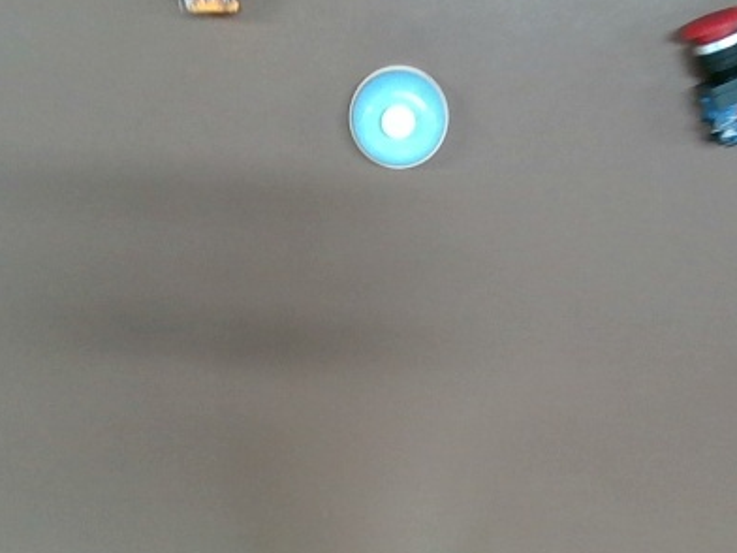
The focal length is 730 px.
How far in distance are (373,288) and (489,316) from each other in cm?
8.6

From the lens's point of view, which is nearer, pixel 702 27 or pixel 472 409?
pixel 702 27

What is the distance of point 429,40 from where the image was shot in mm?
469

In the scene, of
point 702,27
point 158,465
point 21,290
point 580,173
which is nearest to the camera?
point 702,27

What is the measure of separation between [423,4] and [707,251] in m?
0.253

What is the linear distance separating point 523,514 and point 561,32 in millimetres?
357

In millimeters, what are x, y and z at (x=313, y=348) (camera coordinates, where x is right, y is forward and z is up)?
(-40, 533, -53)

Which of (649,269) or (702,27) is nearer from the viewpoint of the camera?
(702,27)

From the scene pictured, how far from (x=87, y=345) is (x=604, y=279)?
0.376 metres

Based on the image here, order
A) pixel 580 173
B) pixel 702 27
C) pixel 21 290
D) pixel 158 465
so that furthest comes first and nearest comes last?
pixel 158 465 > pixel 21 290 > pixel 580 173 > pixel 702 27

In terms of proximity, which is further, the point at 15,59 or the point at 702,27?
the point at 15,59

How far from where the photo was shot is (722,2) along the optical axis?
450 millimetres

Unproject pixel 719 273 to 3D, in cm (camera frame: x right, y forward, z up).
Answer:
(24.7, 49.7, 0.2)

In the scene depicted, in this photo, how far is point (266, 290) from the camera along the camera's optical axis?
522mm

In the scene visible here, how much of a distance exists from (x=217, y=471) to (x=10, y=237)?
8.87 inches

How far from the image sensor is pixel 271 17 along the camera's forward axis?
47.2 cm

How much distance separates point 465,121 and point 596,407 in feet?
0.762

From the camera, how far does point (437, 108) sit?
45.5 cm

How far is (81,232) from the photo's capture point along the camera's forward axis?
1.700ft

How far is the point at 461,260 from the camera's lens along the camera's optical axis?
508mm

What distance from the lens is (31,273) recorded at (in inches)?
20.83

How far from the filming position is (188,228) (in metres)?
0.513

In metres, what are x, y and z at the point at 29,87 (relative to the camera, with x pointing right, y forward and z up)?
(-0.219, 0.493, 0.122)
